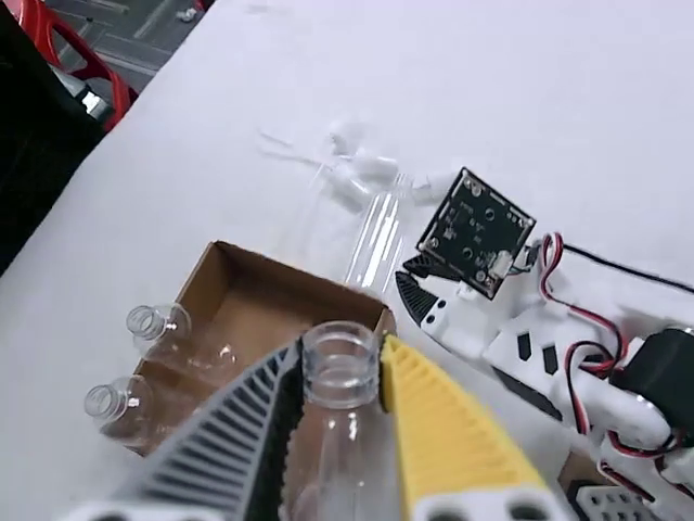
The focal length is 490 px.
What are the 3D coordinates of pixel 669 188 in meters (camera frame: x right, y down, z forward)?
(0.254, -0.058, 0.386)

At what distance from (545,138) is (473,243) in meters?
0.222

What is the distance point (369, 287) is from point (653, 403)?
0.759ft

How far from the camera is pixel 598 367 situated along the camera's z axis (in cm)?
21.1

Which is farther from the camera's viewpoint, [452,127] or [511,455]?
[452,127]

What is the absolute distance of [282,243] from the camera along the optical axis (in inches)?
16.48

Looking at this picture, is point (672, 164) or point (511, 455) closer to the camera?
point (511, 455)

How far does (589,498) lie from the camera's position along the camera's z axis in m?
0.302

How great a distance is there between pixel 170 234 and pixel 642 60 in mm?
449

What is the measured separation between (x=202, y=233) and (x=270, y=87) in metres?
0.165

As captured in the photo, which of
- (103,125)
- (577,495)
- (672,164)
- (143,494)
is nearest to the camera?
(143,494)

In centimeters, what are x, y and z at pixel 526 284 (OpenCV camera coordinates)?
(9.3, 1.2, 25.5)

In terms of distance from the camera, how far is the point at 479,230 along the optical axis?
25.0cm

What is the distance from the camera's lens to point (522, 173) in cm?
41.0

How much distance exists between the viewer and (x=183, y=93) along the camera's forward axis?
1.633 feet

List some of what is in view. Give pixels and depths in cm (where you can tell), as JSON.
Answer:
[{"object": "cardboard box", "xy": [284, 286], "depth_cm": 40.4}, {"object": "clear bottle", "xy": [331, 430]}]

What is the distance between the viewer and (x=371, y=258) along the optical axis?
402mm

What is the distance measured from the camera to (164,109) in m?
0.494
